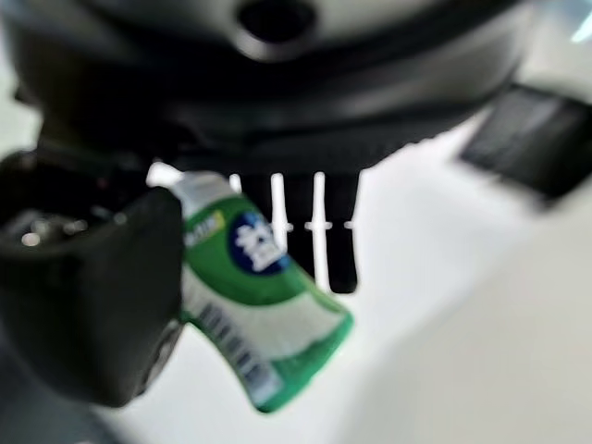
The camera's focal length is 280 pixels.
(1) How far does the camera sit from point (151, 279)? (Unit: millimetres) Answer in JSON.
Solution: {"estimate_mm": 63}
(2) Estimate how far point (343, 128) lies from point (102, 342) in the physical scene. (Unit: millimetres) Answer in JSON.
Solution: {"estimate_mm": 65}
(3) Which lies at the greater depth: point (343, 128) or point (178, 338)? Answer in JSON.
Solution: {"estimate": "point (178, 338)"}
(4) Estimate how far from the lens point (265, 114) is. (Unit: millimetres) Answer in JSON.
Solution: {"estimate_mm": 52}
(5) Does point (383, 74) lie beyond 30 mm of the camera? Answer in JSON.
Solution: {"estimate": true}
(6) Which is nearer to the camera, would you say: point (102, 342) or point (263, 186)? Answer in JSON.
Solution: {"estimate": "point (102, 342)"}
